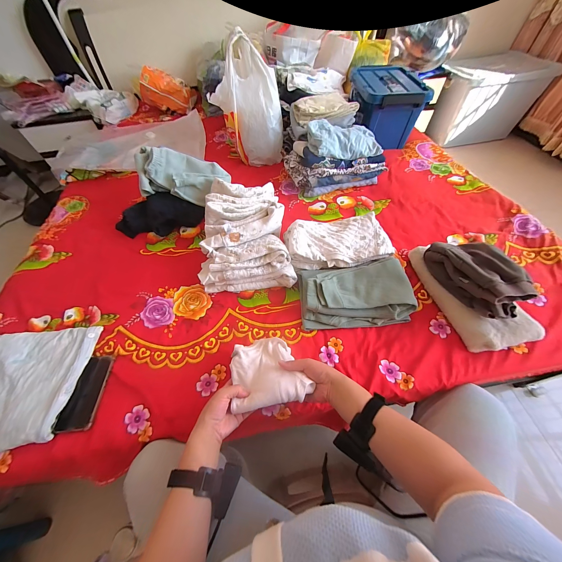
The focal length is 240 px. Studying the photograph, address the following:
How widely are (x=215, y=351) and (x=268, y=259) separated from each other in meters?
0.281

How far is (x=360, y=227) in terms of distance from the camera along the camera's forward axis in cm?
71.1

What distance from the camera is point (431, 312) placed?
626 mm

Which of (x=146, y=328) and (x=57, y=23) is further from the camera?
(x=57, y=23)

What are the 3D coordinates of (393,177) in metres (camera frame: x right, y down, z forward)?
(0.470, -0.434, 0.987)

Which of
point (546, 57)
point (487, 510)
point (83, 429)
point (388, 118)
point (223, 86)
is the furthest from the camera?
point (546, 57)

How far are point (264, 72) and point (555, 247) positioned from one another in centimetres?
112.4

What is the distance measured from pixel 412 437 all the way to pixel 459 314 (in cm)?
37.7

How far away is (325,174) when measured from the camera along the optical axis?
0.876 meters

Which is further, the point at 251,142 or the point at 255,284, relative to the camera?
the point at 251,142

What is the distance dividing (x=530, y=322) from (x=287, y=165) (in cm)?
88.7

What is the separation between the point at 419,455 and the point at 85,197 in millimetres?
1367

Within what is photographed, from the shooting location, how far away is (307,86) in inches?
40.32

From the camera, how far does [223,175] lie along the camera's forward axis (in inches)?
34.95

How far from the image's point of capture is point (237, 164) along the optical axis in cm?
110.5

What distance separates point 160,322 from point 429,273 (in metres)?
0.754

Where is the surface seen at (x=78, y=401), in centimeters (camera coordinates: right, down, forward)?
(-47.1, 28.0, 54.9)

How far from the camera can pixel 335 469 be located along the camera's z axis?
0.688 meters

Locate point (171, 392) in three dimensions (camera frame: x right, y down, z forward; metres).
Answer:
(-0.248, 0.252, 0.532)

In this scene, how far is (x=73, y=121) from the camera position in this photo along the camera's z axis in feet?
4.548

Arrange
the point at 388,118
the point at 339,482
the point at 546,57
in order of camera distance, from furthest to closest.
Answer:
the point at 546,57 → the point at 388,118 → the point at 339,482

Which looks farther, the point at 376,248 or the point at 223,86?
the point at 223,86

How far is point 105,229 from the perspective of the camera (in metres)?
0.858
